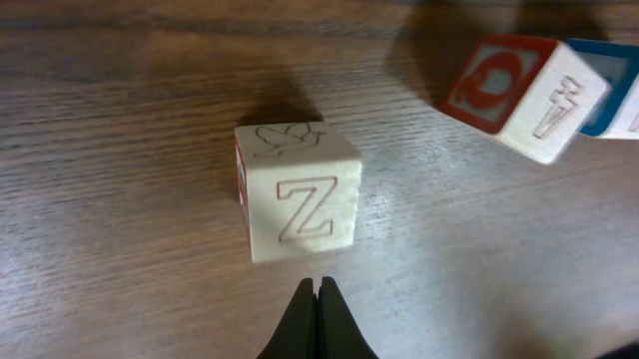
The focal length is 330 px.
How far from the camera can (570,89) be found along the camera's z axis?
95mm

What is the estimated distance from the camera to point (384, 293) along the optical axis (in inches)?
6.41

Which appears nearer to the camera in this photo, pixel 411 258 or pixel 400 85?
pixel 400 85

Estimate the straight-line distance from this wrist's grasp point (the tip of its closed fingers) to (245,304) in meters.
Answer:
0.054

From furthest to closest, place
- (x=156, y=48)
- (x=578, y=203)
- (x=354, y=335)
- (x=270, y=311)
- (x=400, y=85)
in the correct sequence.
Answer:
(x=578, y=203)
(x=270, y=311)
(x=400, y=85)
(x=156, y=48)
(x=354, y=335)

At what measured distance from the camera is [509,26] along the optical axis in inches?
4.49

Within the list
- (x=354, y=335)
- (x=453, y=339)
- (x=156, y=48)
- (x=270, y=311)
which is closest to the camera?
(x=354, y=335)

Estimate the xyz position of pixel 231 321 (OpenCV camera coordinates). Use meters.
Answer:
(-0.038, 0.061, 0.138)

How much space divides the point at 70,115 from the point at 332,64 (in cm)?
7.5

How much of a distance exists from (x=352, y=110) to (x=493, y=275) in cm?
14.2

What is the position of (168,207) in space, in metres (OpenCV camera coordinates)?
(-0.050, 0.009, 0.106)

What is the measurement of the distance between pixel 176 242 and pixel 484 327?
20.3 centimetres

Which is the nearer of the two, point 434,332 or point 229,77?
point 229,77

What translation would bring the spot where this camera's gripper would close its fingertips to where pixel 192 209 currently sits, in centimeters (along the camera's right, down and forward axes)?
(-4.2, -2.4, 1.4)

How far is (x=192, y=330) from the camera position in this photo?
0.438 ft

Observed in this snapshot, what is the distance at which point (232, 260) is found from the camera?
0.405 feet

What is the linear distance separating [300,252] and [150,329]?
8.0 cm

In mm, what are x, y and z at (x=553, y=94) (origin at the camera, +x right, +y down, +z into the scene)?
(68, -25, 94)

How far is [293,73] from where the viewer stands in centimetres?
9.8

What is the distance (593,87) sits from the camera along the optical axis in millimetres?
98

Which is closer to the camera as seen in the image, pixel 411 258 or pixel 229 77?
pixel 229 77

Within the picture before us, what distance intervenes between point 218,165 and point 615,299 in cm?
33.2

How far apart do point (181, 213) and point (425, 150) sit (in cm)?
9.3

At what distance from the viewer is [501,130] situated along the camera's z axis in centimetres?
9.6

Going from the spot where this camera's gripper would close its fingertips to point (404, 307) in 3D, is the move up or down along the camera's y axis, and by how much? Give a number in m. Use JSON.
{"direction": "down", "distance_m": 0.035}

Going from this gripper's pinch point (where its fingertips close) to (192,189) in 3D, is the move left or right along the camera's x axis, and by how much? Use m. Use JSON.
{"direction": "left", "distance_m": 0.041}

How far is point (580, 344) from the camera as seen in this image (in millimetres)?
284
